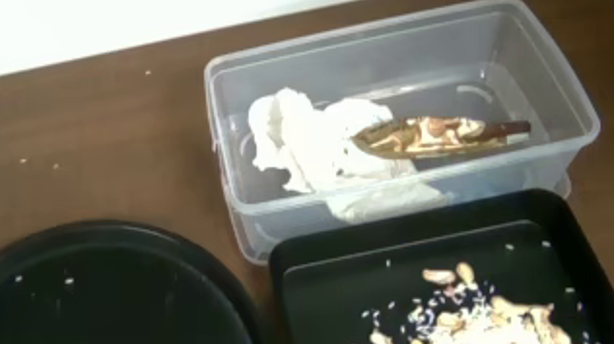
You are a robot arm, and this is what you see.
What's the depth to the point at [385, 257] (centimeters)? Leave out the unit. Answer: 61.1
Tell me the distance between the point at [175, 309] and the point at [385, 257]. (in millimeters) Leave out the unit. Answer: 204
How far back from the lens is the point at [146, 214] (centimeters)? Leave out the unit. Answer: 64.8
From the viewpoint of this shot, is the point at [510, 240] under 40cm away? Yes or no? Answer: no
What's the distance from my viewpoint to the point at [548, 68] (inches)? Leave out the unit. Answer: 25.0
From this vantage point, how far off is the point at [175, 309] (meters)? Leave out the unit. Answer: 0.580
